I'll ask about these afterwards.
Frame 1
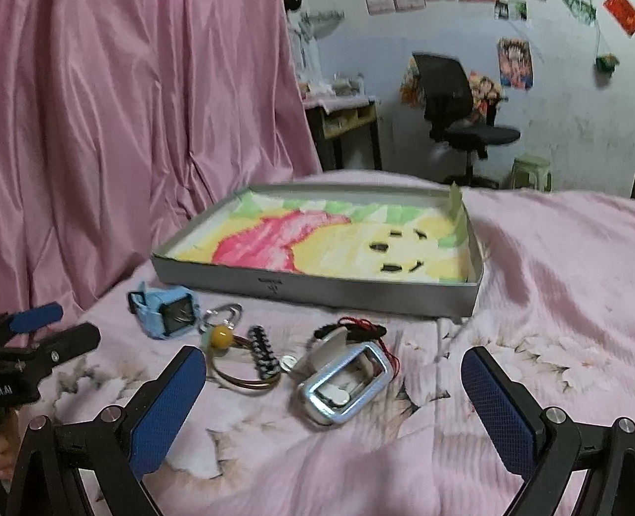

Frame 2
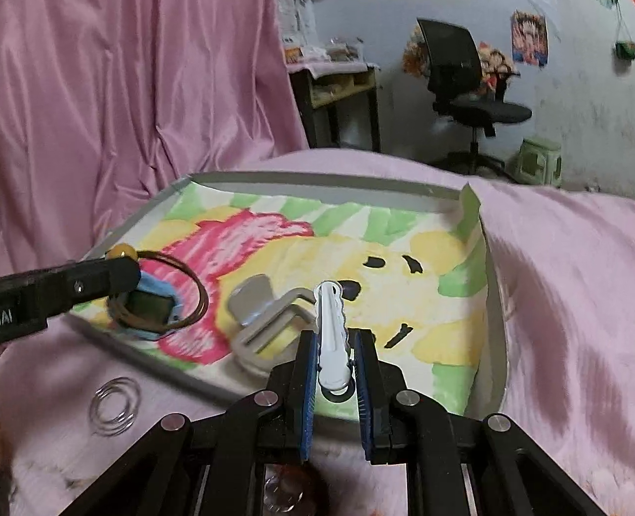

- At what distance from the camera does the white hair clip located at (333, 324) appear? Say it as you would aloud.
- Twelve centimetres.
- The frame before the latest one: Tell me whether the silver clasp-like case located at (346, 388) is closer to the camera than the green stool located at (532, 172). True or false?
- True.
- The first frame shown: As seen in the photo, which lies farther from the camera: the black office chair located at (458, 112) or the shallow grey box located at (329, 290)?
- The black office chair.
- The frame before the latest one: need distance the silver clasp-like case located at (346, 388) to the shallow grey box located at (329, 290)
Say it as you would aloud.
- Nine centimetres.
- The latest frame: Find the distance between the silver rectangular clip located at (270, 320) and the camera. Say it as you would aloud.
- Seventeen centimetres.
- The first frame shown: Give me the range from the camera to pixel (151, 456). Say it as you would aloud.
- Six centimetres.
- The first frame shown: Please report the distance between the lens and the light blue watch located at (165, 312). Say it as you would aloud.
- Twenty-four centimetres.
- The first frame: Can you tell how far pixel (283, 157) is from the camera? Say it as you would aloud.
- One hundred six centimetres.
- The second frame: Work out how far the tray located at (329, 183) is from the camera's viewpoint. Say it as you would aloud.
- Thirty-three centimetres.
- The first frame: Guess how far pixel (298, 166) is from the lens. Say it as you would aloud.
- One hundred seven centimetres.
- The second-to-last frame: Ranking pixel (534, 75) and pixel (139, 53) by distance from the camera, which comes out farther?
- Pixel (534, 75).
